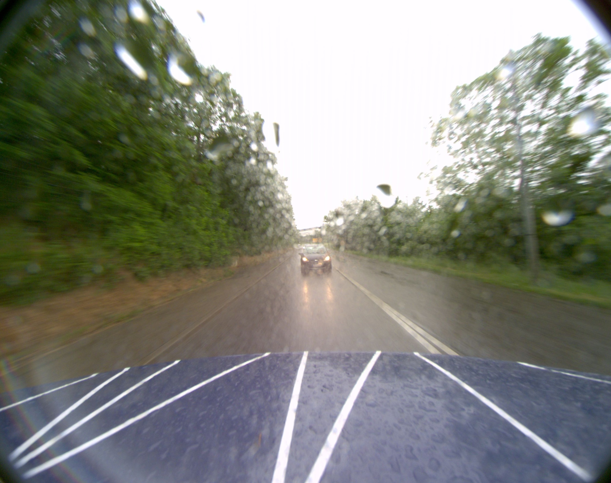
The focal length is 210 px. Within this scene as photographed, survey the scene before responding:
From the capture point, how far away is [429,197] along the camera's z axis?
9873mm

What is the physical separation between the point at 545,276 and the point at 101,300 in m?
12.1

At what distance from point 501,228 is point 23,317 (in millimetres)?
14988

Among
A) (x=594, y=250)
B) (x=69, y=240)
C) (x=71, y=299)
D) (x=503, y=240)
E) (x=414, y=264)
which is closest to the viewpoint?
(x=71, y=299)

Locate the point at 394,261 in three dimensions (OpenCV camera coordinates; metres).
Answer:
(6.15, 1.27, 15.09)

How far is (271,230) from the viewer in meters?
29.9

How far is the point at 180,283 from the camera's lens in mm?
7994

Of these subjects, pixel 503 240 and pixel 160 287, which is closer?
pixel 160 287

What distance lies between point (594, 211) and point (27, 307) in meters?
14.7

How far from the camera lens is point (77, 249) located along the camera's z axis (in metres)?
5.34

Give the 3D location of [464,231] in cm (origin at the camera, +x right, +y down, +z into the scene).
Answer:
(858, -70, 1169)

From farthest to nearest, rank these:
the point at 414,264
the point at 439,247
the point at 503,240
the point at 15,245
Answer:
the point at 439,247
the point at 414,264
the point at 503,240
the point at 15,245

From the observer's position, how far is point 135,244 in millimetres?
6080

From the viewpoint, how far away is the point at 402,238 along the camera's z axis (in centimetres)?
1922

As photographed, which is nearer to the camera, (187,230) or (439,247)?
(187,230)

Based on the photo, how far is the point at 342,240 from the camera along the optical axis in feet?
150

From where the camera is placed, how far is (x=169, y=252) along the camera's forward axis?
7602 millimetres

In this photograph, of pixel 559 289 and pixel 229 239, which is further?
pixel 229 239

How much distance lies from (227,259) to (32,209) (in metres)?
8.59

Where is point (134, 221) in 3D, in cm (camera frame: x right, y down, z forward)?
(-561, -73, 701)

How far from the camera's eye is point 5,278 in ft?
11.7

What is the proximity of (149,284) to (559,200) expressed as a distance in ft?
44.2

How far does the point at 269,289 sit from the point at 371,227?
63.8 ft
